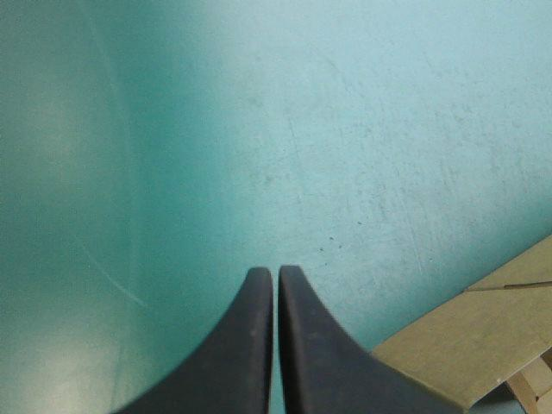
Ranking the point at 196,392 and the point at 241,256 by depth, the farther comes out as the point at 241,256.
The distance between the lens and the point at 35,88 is 41 cm.
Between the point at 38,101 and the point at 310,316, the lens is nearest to the point at 310,316.
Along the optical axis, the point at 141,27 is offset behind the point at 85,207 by 6 cm.
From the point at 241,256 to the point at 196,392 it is 31 cm.
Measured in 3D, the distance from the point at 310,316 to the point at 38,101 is 41 cm.
